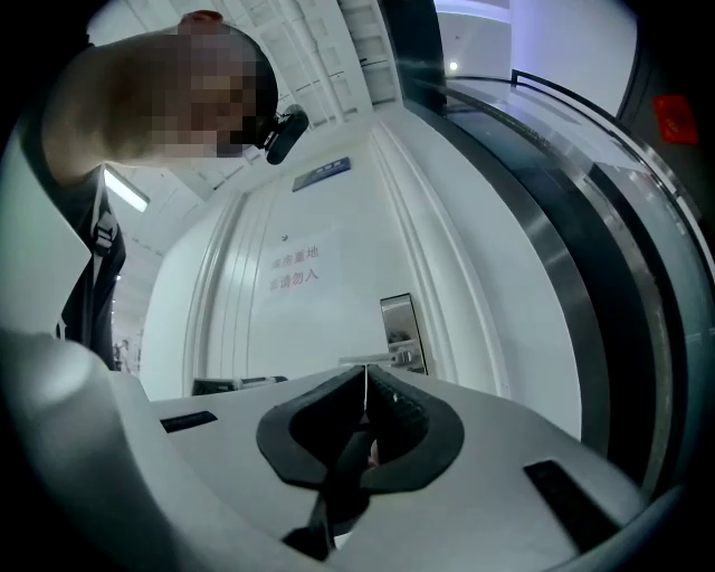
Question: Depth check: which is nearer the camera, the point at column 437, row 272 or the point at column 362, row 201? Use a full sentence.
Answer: Comparing the point at column 437, row 272 with the point at column 362, row 201, the nearer to the camera is the point at column 437, row 272.

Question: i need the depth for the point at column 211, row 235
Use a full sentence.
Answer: In camera coordinates, the point at column 211, row 235 has a depth of 25.4 inches.

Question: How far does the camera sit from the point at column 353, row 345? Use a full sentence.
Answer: The point at column 353, row 345 lies at roughly 12.9 inches from the camera.

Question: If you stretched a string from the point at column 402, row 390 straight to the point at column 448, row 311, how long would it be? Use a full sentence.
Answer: Measured in 3D, the distance from the point at column 402, row 390 to the point at column 448, row 311 is 9.4 inches.

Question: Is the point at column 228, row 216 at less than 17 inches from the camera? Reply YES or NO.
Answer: NO.

